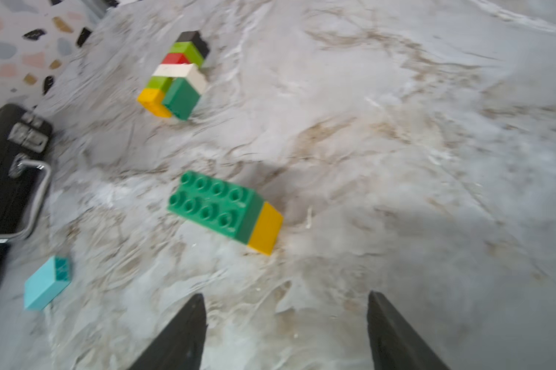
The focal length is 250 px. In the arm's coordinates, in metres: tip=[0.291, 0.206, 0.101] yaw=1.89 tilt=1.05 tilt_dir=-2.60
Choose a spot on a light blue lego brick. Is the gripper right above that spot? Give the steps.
Light blue lego brick: pixel (45, 283)
Spot straight below the gripper: (335, 316)
Gap right in the image: about -0.287 m
Gap up in the image: about 0.026 m
Image right, in the arm's axes = (cos(yaw), sin(yaw)) = (cos(1.89), sin(1.89)) = (-0.314, 0.949)
Image up, in the arm's axes = (-sin(yaw), cos(yaw)) = (-0.949, -0.314)
Move = gap right * image right + gap up * image up = -0.287 * (-0.314, 0.949) + 0.026 * (-0.949, -0.314) = (0.065, -0.281) m
Goal = tip + move = (0.291, 0.206) + (0.065, -0.281) = (0.356, -0.075) m
Length of the move = sqrt(0.065^2 + (-0.281)^2) = 0.288 m
Lined up (within 0.02 m)? 0.288 >= 0.02, so no
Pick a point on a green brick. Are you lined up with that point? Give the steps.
Green brick: pixel (218, 204)
Spot straight below the gripper: (335, 316)
Gap right in the image: about -0.061 m
Gap up in the image: about 0.059 m
Image right, in the arm's axes = (cos(yaw), sin(yaw)) = (cos(1.89), sin(1.89)) = (-0.314, 0.949)
Image up, in the arm's axes = (-sin(yaw), cos(yaw)) = (-0.949, -0.314)
Move = gap right * image right + gap up * image up = -0.061 * (-0.314, 0.949) + 0.059 * (-0.949, -0.314) = (-0.037, -0.076) m
Goal = tip + move = (0.291, 0.206) + (-0.037, -0.076) = (0.254, 0.130) m
Length of the move = sqrt((-0.037)^2 + (-0.076)^2) = 0.085 m
Lined up (within 0.02 m)? 0.085 >= 0.02, so no
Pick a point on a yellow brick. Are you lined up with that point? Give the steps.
Yellow brick: pixel (262, 241)
Spot straight below the gripper: (335, 316)
Gap right in the image: about -0.045 m
Gap up in the image: about 0.044 m
Image right, in the arm's axes = (cos(yaw), sin(yaw)) = (cos(1.89), sin(1.89)) = (-0.314, 0.949)
Image up, in the arm's axes = (-sin(yaw), cos(yaw)) = (-0.949, -0.314)
Move = gap right * image right + gap up * image up = -0.045 * (-0.314, 0.949) + 0.044 * (-0.949, -0.314) = (-0.028, -0.057) m
Goal = tip + move = (0.291, 0.206) + (-0.028, -0.057) = (0.263, 0.149) m
Length of the move = sqrt((-0.028)^2 + (-0.057)^2) = 0.064 m
Lined up (within 0.02 m)? 0.064 >= 0.02, so no
